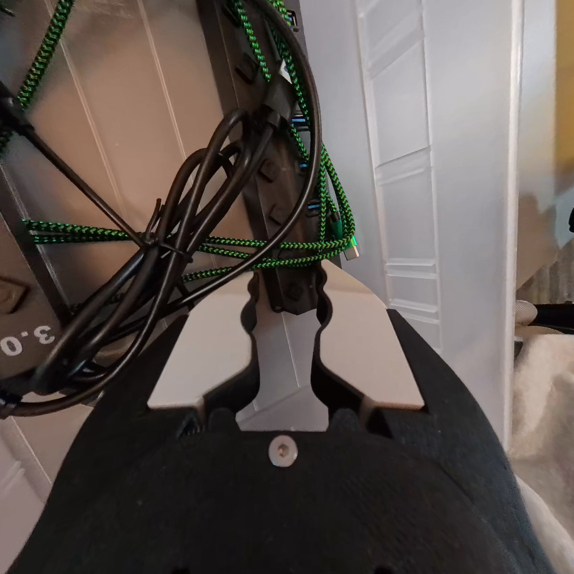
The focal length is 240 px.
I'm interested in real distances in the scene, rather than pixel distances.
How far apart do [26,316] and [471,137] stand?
166mm

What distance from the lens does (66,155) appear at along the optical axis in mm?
105

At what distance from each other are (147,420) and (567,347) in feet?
1.674

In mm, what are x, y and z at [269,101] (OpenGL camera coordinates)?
(-7, 77, -100)

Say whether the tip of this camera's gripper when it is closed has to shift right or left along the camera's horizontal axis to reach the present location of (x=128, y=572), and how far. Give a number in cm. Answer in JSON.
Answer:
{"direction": "left", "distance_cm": 2.3}

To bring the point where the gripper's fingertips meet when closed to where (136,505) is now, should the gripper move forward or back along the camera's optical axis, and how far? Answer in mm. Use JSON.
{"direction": "back", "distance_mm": 102}

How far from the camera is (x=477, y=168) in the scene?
9.1 centimetres

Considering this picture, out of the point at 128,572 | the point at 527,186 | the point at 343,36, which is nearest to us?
the point at 128,572

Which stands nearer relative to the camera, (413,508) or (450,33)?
(413,508)

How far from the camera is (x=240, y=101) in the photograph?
108 mm

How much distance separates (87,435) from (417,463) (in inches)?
2.88

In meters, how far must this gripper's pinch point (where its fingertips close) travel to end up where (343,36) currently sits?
0.160

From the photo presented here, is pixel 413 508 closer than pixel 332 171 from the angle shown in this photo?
Yes

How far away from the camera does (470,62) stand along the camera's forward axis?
82 millimetres

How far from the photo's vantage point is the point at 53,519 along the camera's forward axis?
0.145 feet

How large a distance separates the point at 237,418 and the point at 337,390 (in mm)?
119

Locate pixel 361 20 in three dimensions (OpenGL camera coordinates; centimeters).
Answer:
(5.0, 17.9, -16.2)

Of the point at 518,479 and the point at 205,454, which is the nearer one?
the point at 205,454

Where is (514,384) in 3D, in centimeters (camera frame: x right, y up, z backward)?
(29.2, -12.5, -30.9)

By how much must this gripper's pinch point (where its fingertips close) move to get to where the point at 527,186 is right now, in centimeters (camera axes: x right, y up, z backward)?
(30.4, 11.8, -15.8)

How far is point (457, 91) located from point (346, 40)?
0.116 metres

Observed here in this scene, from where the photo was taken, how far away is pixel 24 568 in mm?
39

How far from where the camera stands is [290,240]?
127 millimetres

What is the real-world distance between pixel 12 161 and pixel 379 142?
0.161 m

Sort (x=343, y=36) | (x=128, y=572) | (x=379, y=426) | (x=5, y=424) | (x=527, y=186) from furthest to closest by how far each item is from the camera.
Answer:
(x=527, y=186)
(x=343, y=36)
(x=5, y=424)
(x=379, y=426)
(x=128, y=572)

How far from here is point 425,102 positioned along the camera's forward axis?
97mm

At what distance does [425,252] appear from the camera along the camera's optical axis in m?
0.121
